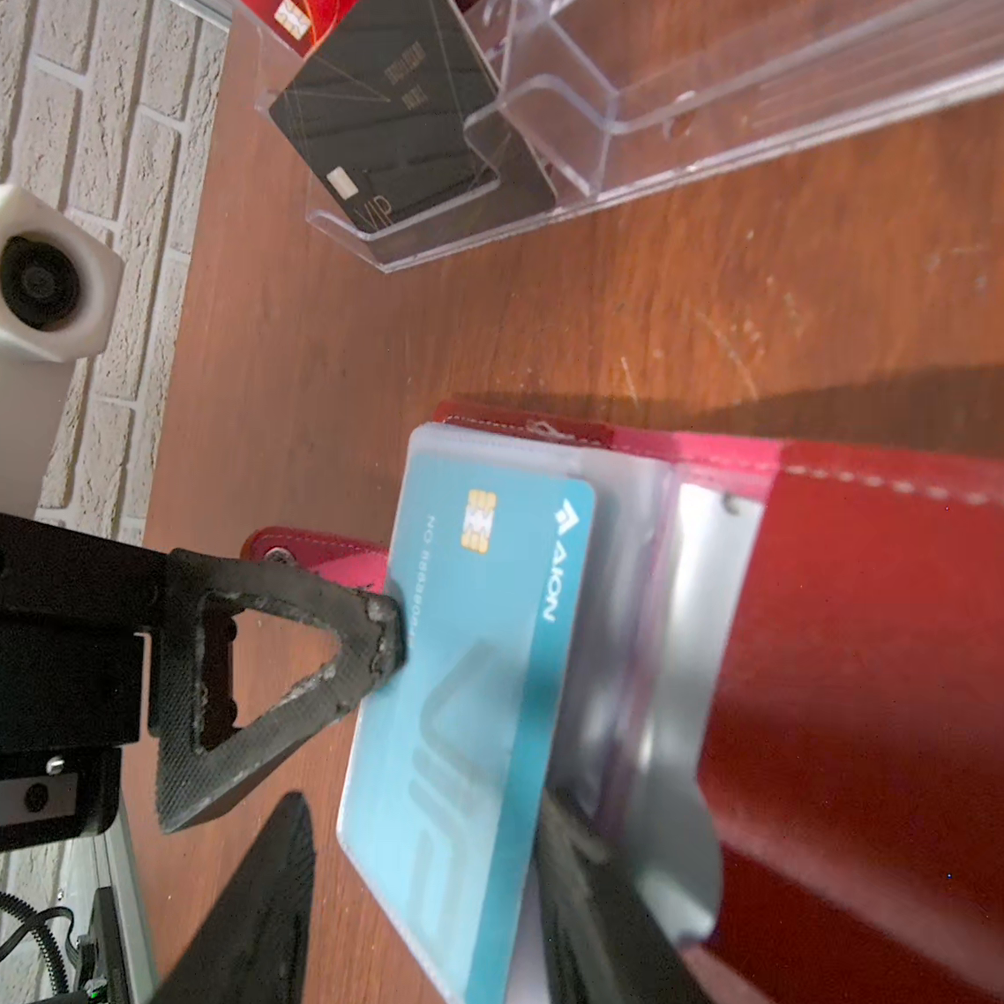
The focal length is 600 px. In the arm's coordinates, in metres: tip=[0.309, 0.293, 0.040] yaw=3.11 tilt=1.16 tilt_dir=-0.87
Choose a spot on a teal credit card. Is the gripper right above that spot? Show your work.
Teal credit card: pixel (490, 528)
Spot straight below the gripper: (490, 811)
Offset right in the image ≈ 0.004 m
Offset up in the image ≈ 0.046 m
Image right, in the arm's axes = (cos(yaw), sin(yaw)) = (cos(3.11), sin(3.11)) = (-1.000, 0.032)
Image up, in the arm's axes = (-sin(yaw), cos(yaw)) = (-0.032, -1.000)
Move = offset right × image right + offset up × image up = 0.004 × (-1.000, 0.032) + 0.046 × (-0.032, -1.000) = (-0.005, -0.046) m
Goal = tip + move = (0.309, 0.293) + (-0.005, -0.046) = (0.304, 0.247) m
Length of the move = √((-0.005)² + (-0.046)²) = 0.046 m
Lined up (within 0.02 m)? 0.046 ≥ 0.02, so no
